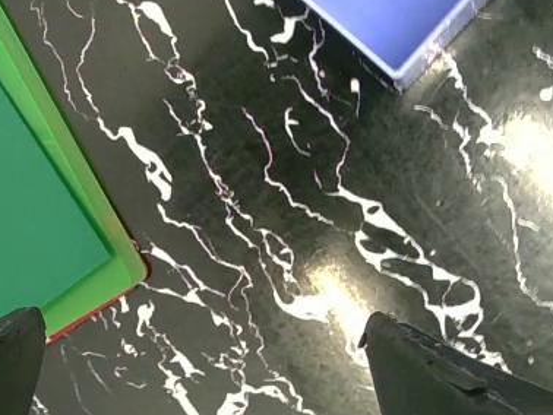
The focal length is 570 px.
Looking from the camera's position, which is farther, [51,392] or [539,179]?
[51,392]

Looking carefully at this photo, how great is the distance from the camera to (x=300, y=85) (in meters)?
0.317

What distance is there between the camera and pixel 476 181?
300 millimetres

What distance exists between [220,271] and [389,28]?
159 millimetres

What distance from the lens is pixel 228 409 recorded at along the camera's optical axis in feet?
1.102

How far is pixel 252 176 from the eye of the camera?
1.066 ft

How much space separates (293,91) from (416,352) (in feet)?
0.728

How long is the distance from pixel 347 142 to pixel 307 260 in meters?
0.068

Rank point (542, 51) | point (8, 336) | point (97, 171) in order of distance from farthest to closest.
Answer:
1. point (97, 171)
2. point (542, 51)
3. point (8, 336)

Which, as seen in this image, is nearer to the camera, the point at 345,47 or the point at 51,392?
the point at 345,47

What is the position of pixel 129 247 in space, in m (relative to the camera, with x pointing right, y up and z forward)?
(-0.090, -0.025, 0.341)

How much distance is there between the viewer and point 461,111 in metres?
0.300

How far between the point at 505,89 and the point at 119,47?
213mm

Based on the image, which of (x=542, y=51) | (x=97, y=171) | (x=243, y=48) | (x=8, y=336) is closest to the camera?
(x=8, y=336)

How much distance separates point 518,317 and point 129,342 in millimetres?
222

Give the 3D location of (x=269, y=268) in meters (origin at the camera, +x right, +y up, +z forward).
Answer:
(-0.004, -0.035, 0.326)

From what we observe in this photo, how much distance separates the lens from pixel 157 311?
0.343 m

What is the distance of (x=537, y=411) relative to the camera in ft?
0.274

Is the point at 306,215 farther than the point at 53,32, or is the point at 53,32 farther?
the point at 53,32

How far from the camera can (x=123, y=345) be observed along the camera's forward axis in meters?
0.349

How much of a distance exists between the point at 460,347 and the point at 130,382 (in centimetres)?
19.7

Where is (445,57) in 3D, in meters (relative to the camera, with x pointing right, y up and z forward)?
(0.083, 0.074, 0.300)

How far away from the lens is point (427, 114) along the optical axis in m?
0.303
